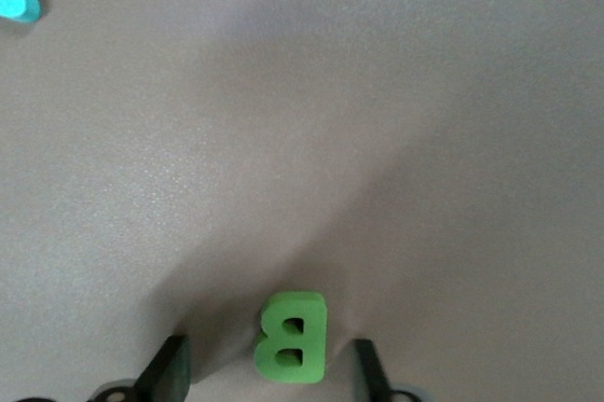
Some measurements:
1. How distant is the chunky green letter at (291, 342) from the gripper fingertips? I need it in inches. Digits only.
1.1
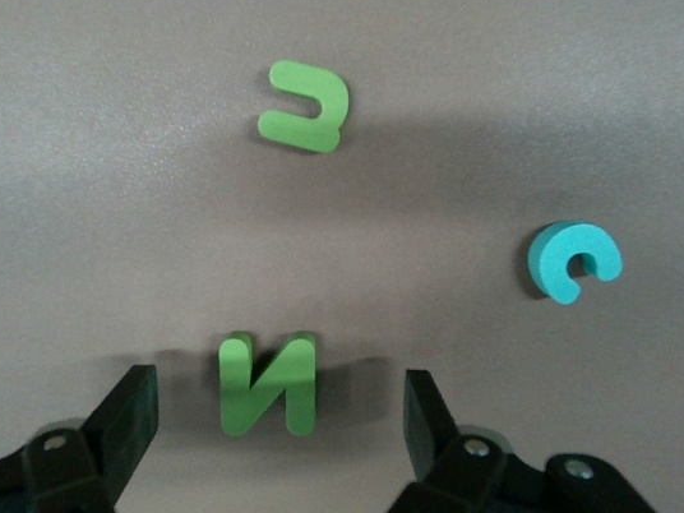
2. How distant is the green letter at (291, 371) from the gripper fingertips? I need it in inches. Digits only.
0.6
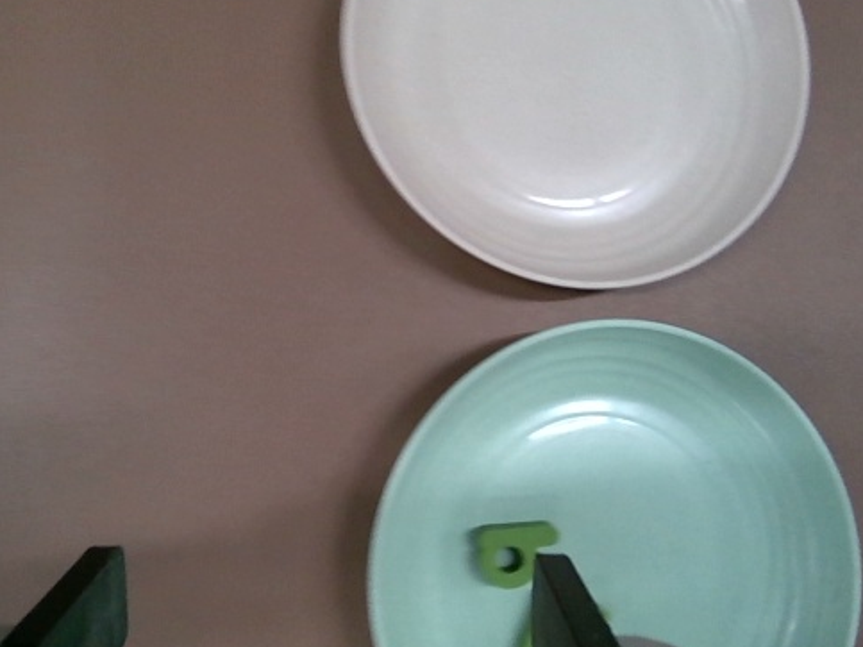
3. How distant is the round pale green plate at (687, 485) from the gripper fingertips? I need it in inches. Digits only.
7.6
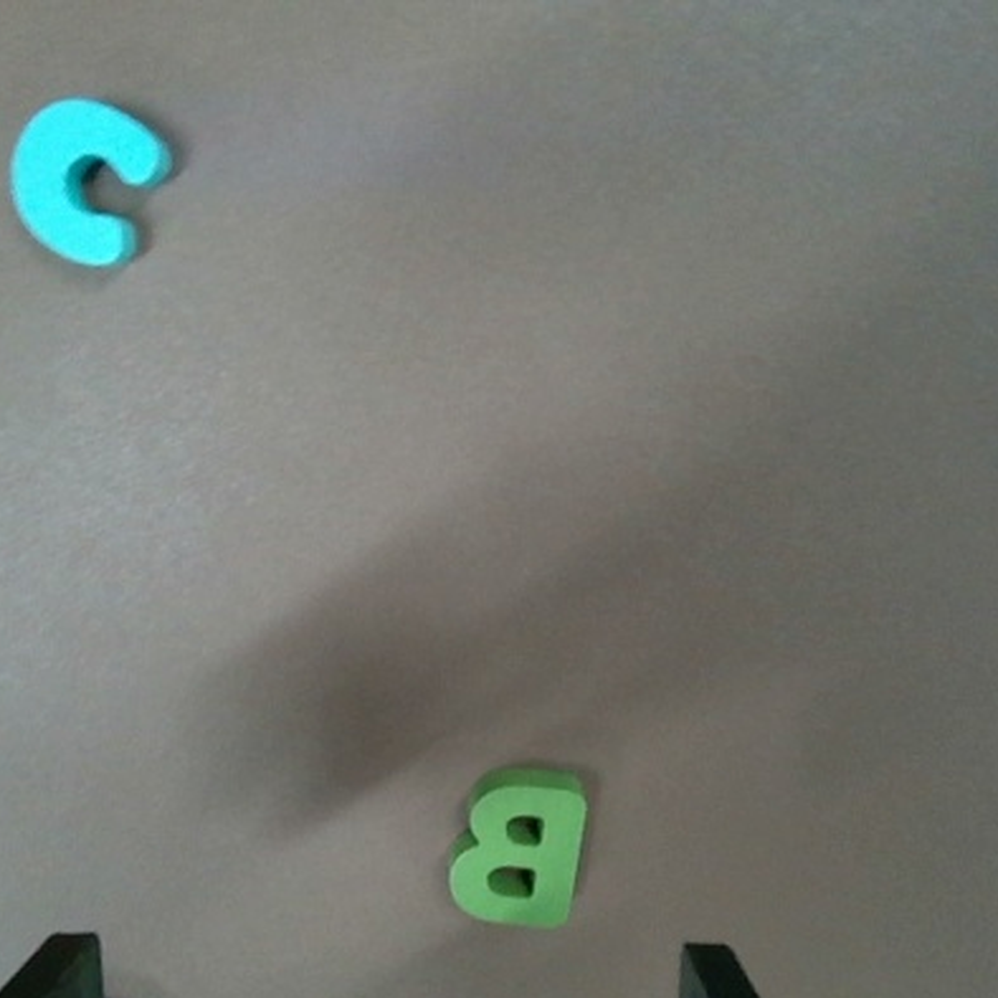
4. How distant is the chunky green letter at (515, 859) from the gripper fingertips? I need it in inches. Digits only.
1.6
